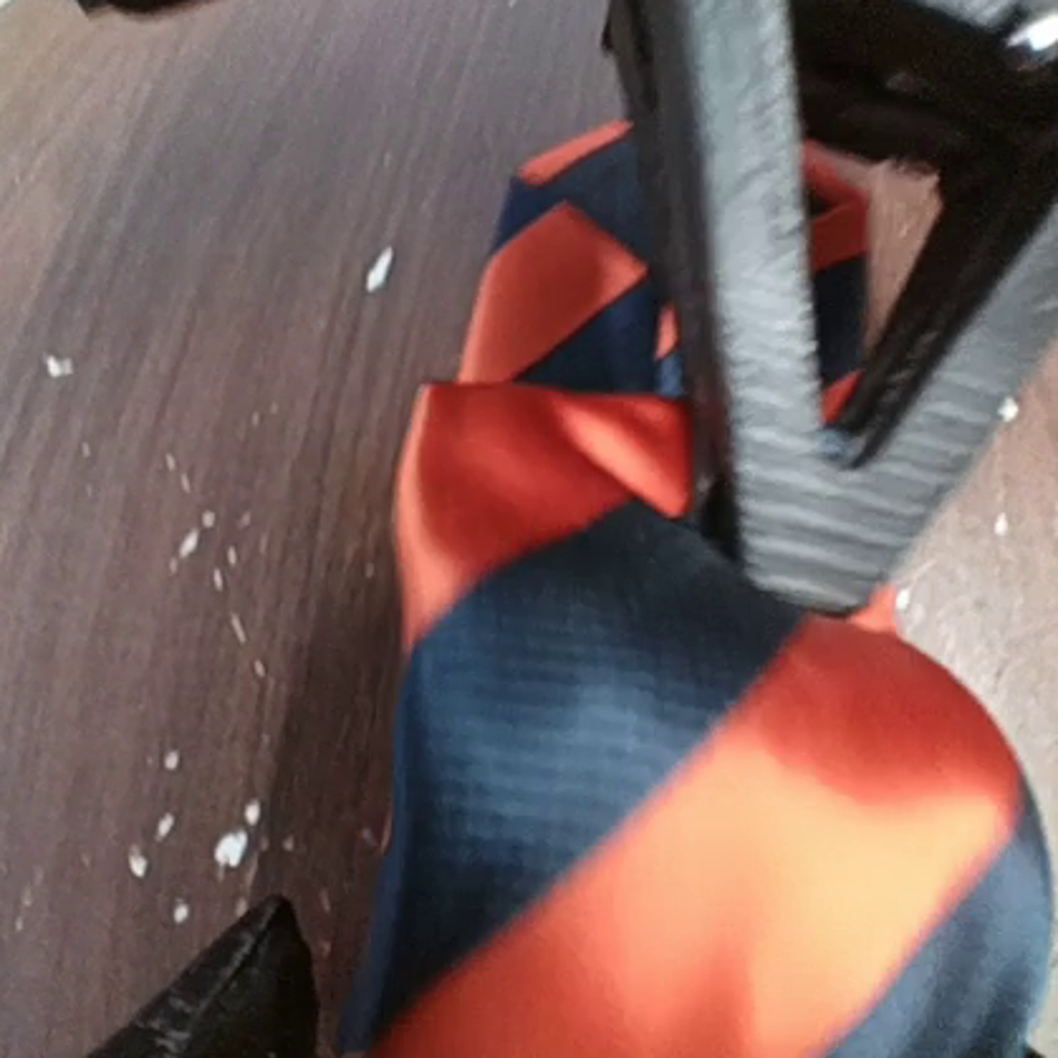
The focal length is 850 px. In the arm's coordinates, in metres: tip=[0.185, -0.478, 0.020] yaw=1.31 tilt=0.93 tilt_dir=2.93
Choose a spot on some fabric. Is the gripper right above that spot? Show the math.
Fabric: at (720, 842)
Going straight down, the gripper lands at: (563, 948)
Gap right in the picture ~ 0.013 m
Gap up in the picture ~ 0.008 m
Picture right, in the arm's axes = (cos(yaw), sin(yaw)) = (cos(1.31), sin(1.31)) = (0.258, 0.966)
Picture up, in the arm's axes = (-sin(yaw), cos(yaw)) = (-0.966, 0.258)
Move = gap right * picture right + gap up * picture up = 0.013 * (0.258, 0.966) + 0.008 * (-0.966, 0.258) = (-0.004, 0.015) m
Target = tip + move = (0.185, -0.478) + (-0.004, 0.015) = (0.181, -0.463) m
Length of the move = sqrt((-0.004)**2 + 0.015**2) = 0.016 m
Lined up (within 0.02 m)? 0.016 < 0.02, so yes
